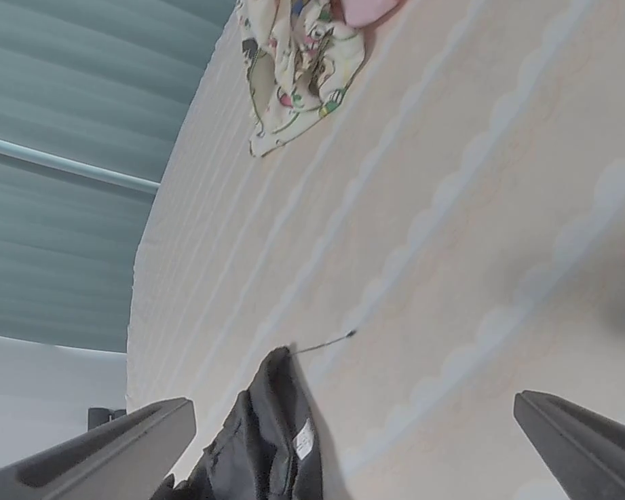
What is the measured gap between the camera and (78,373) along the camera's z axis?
7.368ft

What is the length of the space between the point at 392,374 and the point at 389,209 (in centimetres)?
11.0

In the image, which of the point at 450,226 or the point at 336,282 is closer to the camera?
the point at 450,226

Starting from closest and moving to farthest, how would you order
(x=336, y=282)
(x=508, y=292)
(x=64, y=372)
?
(x=508, y=292)
(x=336, y=282)
(x=64, y=372)

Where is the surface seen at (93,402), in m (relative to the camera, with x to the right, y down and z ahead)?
(-1.544, 1.074, 2.171)

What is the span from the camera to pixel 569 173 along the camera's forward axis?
5.39 inches

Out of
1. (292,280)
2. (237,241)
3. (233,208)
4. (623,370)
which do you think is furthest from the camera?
(233,208)

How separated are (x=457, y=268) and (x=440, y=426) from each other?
8.8cm

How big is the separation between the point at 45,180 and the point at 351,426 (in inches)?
76.66

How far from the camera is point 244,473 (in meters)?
0.321

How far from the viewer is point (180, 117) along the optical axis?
1557mm

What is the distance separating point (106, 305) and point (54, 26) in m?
1.712

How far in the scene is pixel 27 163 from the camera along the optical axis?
143.7cm

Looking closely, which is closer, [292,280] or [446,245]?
[446,245]

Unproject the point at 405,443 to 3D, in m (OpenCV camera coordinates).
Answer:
(0.053, 0.115, 0.190)

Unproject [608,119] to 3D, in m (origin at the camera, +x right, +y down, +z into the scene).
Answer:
(0.135, -0.058, 0.122)

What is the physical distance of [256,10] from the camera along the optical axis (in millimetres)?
263

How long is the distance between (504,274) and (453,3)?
0.672ft

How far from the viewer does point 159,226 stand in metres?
1.146

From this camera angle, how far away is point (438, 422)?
175 millimetres

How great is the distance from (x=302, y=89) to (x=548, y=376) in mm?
316

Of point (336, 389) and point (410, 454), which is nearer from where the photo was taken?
point (410, 454)

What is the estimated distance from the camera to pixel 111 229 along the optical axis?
1.854 m
